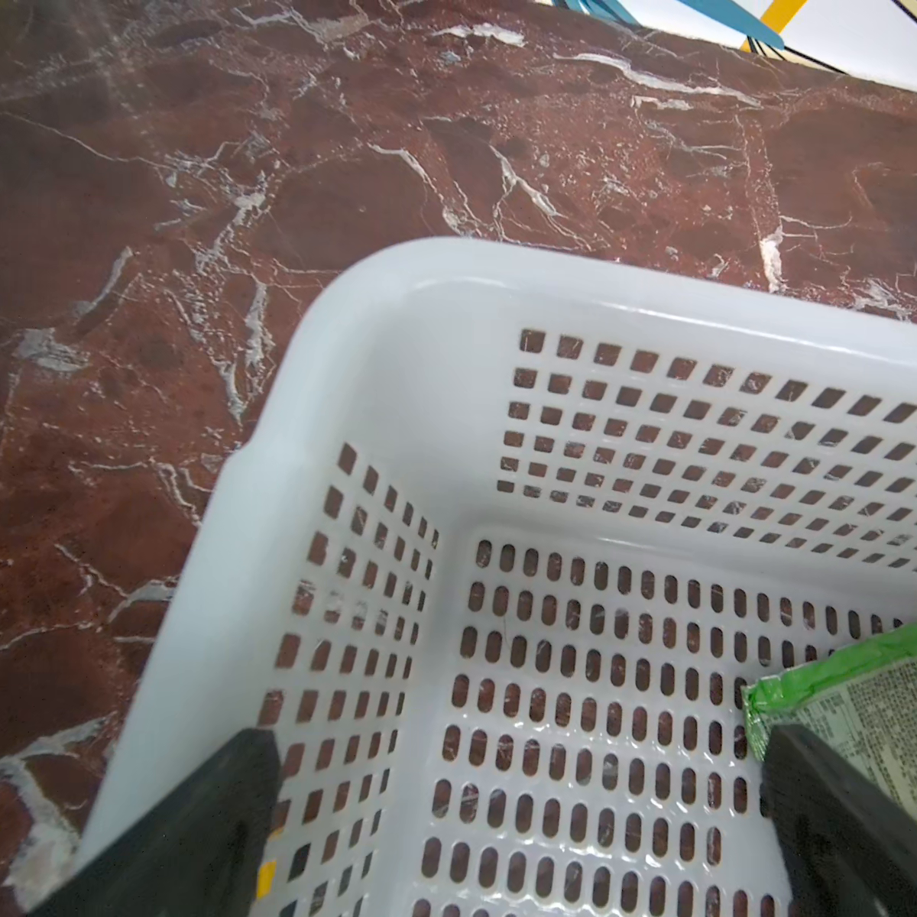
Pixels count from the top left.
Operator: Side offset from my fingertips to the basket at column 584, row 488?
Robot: 2.3 cm right
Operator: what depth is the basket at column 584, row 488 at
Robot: 18.6 cm
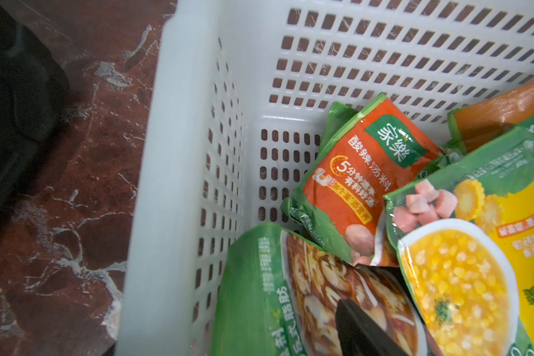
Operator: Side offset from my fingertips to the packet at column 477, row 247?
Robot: 13.6 cm right
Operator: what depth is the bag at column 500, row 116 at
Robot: 15.3 cm
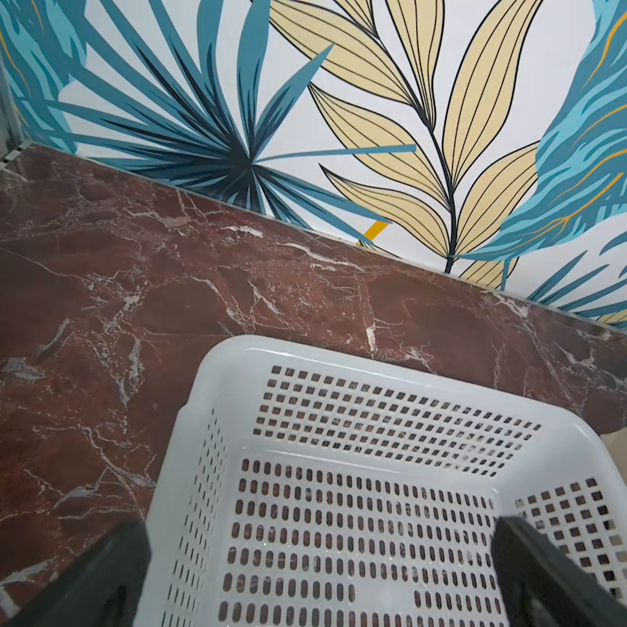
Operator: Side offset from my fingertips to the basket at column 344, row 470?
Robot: 2.2 cm right
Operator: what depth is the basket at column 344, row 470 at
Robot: 33.5 cm
